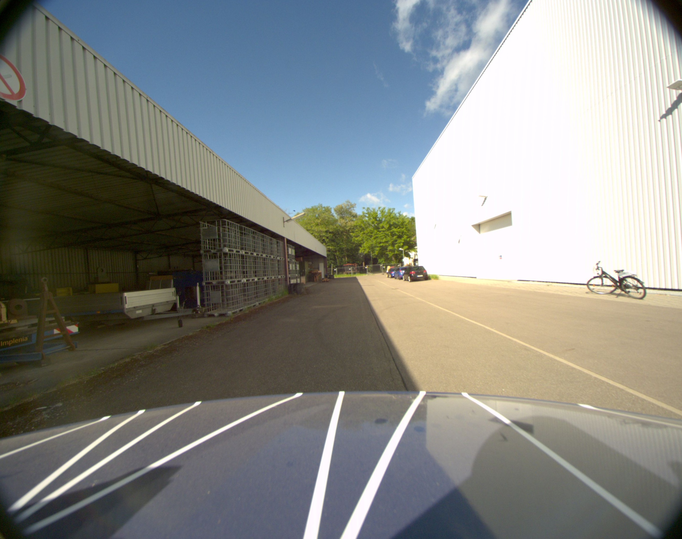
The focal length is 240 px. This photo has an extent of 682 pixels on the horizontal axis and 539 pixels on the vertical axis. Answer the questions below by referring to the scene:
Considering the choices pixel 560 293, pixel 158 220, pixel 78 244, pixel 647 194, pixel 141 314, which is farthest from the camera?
pixel 78 244

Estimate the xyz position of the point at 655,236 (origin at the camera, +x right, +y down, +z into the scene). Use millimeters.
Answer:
(10181, -1160, 7795)

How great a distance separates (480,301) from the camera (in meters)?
9.92

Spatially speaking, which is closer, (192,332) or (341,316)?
(192,332)

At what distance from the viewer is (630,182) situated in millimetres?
8357

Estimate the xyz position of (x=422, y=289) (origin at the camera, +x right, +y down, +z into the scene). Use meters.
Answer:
(5.47, 1.20, 16.25)

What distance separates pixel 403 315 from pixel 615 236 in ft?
28.2

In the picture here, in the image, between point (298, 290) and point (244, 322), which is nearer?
point (244, 322)

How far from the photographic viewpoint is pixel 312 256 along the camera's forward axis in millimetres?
42941

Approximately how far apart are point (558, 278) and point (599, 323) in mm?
7275

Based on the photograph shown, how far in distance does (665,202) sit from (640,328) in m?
5.48

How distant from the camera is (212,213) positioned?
45.4 feet

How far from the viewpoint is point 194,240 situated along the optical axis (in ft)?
65.3

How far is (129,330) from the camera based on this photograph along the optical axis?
7625 mm

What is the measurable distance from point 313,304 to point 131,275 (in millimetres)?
18490

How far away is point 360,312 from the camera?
364 inches

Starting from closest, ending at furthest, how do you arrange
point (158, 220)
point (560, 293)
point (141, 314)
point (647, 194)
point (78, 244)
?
1. point (141, 314)
2. point (647, 194)
3. point (560, 293)
4. point (158, 220)
5. point (78, 244)

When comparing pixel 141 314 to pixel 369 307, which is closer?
pixel 141 314

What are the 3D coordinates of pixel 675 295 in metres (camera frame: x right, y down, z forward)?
(10.54, 0.72, 7.57)

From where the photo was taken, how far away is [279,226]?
48.7 feet

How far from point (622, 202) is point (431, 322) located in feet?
28.2

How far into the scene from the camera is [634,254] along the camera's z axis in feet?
27.5

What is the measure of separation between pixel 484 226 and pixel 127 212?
2291cm
